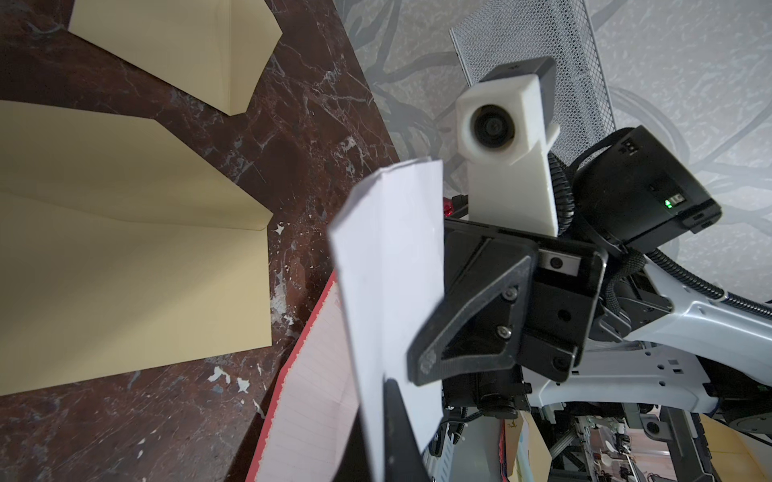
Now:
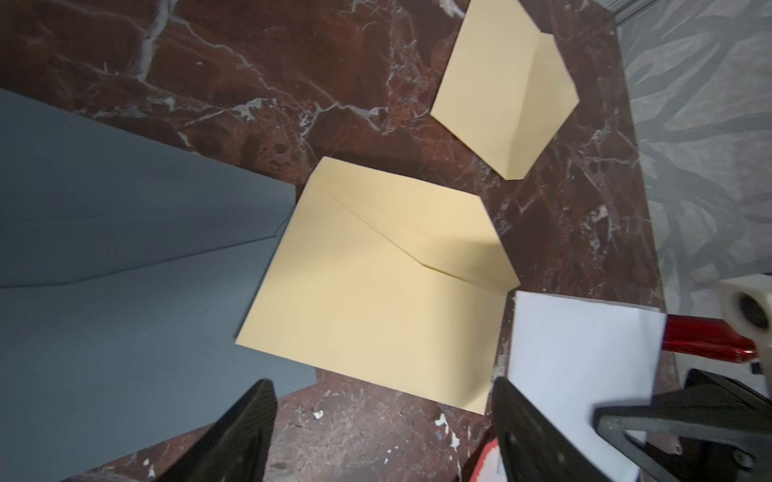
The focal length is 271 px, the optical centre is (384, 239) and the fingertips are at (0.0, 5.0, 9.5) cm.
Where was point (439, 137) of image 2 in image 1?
[100, 63]
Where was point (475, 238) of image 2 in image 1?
[183, 175]
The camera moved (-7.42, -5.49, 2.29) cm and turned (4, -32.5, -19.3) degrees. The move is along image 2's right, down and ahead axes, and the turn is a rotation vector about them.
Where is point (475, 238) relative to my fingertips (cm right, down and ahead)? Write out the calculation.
In image 1: (183, 175)
Lens distortion: small
With the camera's turn undone = (183, 175) rotated by (-4, 32.5, 19.3) degrees = (386, 177)
Shift in x = 386 − 475 = -89 px
Pixels from centre = 386 − 384 = 2 px
Depth = (focal length × move right − pixels from centre × move ahead) ÷ shift = (271 × (-7.42) − 2 × 2.29) ÷ (-89) = (-2010.82 − 4.58) ÷ (-89) = -2015.4 ÷ (-89) = 22.6 cm
Right of the camera = (x − centre x) × depth ÷ focal length = (475 − 384) × 22.6 ÷ 271 = 7.6 cm
Down from the camera = (y − centre y) × depth ÷ focal length = (238 − 239) × 22.6 ÷ 271 = -0.1 cm
Offset = (right, down, depth) − fingertips = (7.6, -0.1, 22.6) − (0.0, 5.0, 9.5) = (7.6, -5.1, 13.1) cm
Would closing now pinch that exact spot? no
